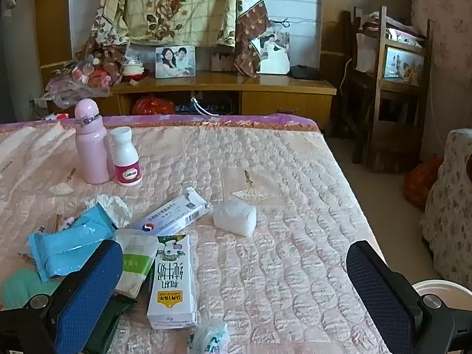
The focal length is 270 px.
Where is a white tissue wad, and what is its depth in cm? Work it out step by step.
Position in the image: (235, 216)
Edge pixels: (212, 206), (256, 223)
Span in the image = √((256 − 212)² + (223 − 206)²) = 47 px
Actual span ≈ 6.5 cm
Depth = focal length × actual span ÷ span in the image = 270 × 6.5 ÷ 47 = 37.3 cm
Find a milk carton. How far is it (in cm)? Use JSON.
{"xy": [174, 284], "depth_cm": 25.0}
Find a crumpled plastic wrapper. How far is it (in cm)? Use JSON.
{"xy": [209, 350], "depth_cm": 19.2}
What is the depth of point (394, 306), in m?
0.06
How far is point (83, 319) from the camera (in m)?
0.07
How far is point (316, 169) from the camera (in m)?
0.53
